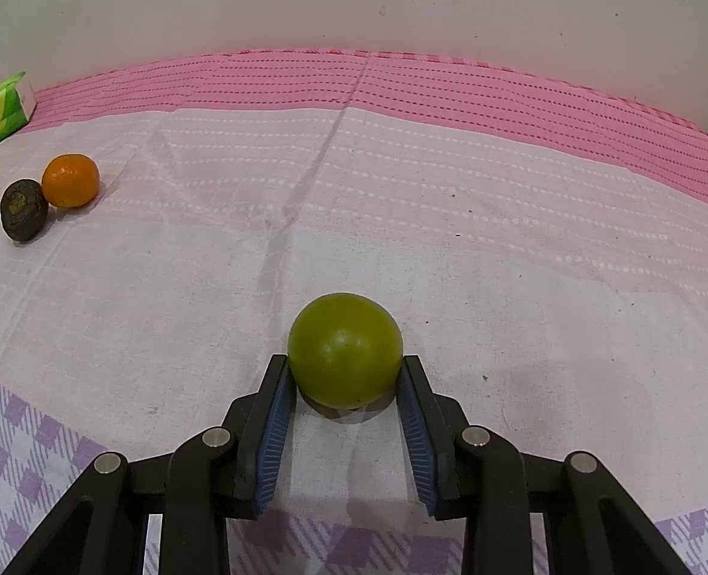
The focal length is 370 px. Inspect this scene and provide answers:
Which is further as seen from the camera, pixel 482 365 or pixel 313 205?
pixel 313 205

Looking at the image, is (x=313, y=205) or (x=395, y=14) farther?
(x=395, y=14)

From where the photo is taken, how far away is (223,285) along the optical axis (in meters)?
0.151

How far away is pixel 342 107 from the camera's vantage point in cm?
25.0

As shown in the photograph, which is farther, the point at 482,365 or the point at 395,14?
the point at 395,14

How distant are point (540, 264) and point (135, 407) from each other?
0.600 ft

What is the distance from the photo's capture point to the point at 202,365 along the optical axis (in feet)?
0.420

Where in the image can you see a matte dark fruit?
(24, 210)

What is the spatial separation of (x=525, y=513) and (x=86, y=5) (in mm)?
595

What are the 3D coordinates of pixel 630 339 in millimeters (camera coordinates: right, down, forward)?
(126, 25, 134)

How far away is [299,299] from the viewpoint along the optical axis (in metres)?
0.146

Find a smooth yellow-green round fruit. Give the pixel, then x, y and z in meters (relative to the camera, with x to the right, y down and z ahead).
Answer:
(344, 349), at (-0.003, 0.017, 0.103)

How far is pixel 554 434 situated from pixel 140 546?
0.130 m

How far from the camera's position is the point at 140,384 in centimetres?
12.1

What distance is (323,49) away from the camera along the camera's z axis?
332mm

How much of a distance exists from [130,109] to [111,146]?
0.228ft

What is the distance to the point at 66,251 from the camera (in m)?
0.162

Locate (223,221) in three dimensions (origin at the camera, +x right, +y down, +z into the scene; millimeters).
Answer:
(-64, -32, 174)

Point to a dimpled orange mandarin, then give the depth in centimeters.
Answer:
(70,179), 16.4 centimeters

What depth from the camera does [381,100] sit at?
0.840 feet
